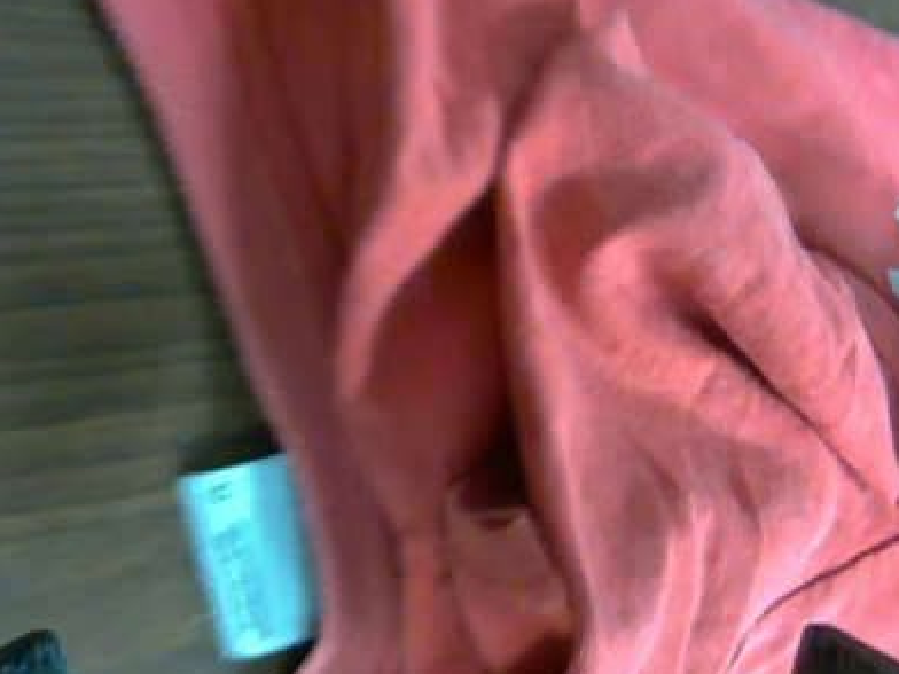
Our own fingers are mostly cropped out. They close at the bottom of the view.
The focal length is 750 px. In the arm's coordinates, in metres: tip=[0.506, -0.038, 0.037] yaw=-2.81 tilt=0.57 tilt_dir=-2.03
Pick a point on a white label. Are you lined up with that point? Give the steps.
White label: pixel (246, 553)
Going straight down, the gripper lands at: (333, 576)
Error right in the image ~ -0.015 m
Error up in the image ~ 0.005 m
Image right, in the arm's axes = (cos(yaw), sin(yaw)) = (cos(-2.81), sin(-2.81)) = (-0.946, -0.326)
Image up, in the arm's axes = (-sin(yaw), cos(yaw)) = (0.326, -0.946)
Move = error right * image right + error up * image up = -0.015 * (-0.946, -0.326) + 0.005 * (0.326, -0.946) = (0.016, 0.000) m
Goal = tip + move = (0.506, -0.038) + (0.016, 0.000) = (0.522, -0.038) m
Length of the move = sqrt(0.016**2 + 0.000**2) = 0.016 m
Lined up (within 0.02 m)? 0.016 < 0.02, so yes
